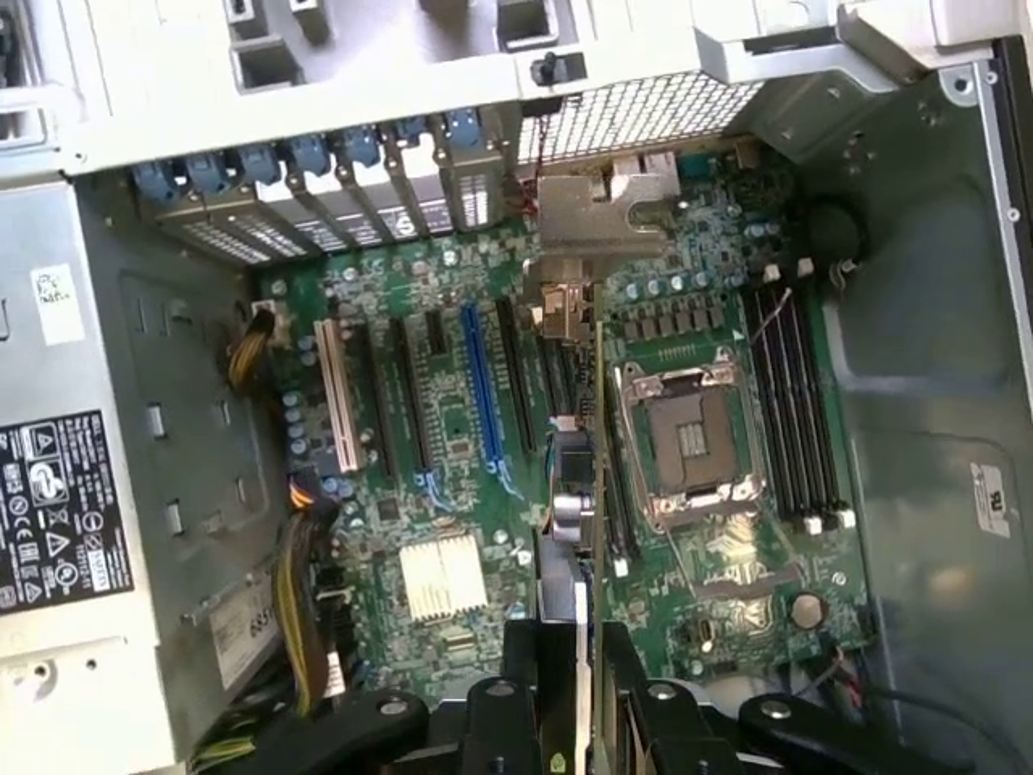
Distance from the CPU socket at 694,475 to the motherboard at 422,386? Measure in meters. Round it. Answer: 0.17 m
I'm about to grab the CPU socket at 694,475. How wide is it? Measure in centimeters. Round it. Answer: 8 cm
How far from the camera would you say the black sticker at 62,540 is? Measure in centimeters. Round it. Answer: 22 cm
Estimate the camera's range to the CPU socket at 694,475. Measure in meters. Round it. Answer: 0.37 m
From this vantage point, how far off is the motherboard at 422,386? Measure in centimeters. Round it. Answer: 37 cm
